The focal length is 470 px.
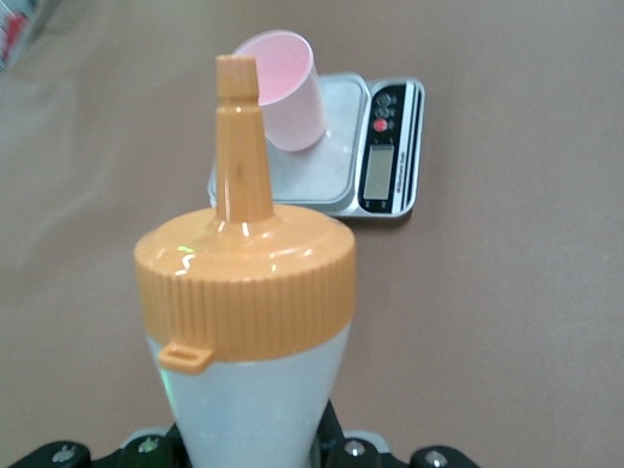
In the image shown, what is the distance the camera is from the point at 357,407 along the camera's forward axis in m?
0.370

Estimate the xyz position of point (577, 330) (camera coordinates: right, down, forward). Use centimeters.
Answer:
(19.6, 7.2, 34.5)

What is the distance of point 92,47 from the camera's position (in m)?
0.677

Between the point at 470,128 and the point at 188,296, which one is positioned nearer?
the point at 188,296

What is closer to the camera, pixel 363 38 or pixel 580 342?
pixel 580 342

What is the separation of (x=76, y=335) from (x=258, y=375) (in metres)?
0.461

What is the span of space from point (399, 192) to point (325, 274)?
32.5 cm

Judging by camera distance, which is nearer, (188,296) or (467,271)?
(188,296)

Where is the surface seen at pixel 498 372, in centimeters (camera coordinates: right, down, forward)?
(14.0, 10.5, 34.9)

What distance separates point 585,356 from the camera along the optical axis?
337 millimetres

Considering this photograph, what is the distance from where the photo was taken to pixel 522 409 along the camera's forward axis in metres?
0.335

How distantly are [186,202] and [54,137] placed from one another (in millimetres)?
264

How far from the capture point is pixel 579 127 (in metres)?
0.406

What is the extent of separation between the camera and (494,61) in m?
0.457

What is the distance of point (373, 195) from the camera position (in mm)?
416

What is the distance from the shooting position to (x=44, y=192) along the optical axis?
0.585m

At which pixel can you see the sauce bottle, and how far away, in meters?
[253,348], 0.093 meters

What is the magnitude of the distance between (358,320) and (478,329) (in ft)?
0.316
